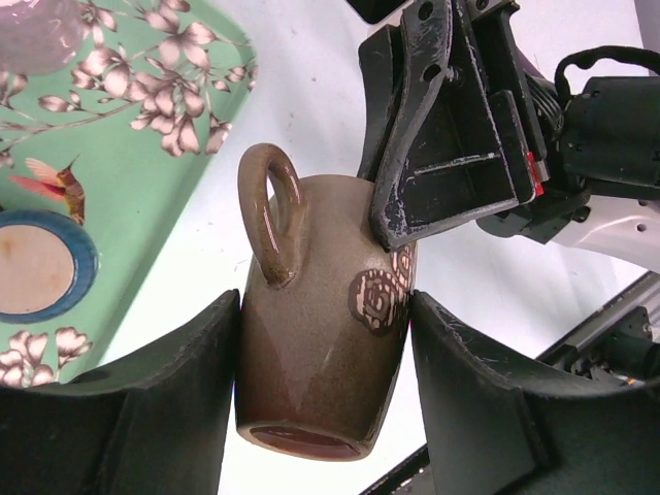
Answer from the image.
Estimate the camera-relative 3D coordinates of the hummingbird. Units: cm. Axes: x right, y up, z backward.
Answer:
-22.8, 5.4, -33.3
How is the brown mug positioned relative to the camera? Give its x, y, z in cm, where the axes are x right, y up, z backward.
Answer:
-0.2, -1.4, -12.1
